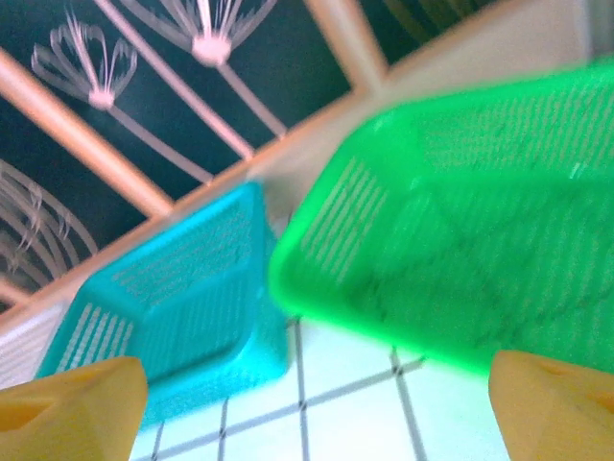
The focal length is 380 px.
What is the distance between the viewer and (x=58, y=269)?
2.073ft

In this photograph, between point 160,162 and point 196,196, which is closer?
point 160,162

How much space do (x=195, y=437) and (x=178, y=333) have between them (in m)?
0.168

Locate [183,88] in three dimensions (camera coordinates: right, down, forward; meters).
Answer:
(-0.147, -0.174, 0.452)

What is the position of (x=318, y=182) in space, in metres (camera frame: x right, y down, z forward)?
(0.012, -0.055, 0.408)

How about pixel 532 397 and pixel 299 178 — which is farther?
pixel 299 178

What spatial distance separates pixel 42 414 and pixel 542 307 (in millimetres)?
329

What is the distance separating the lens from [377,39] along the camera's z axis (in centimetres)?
43.1

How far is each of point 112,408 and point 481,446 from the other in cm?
27.1

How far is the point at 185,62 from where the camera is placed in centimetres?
43.3

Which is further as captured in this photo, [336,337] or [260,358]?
[336,337]

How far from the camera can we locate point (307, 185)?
551mm

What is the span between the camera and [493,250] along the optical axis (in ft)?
1.153

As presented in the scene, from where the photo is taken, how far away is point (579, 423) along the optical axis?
64 mm

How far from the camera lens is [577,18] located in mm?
425

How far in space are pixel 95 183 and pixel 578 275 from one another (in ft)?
1.879

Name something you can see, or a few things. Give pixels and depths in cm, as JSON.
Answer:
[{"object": "green basket", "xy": [460, 259], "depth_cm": 36.5}]

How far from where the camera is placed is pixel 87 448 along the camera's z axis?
0.072 m
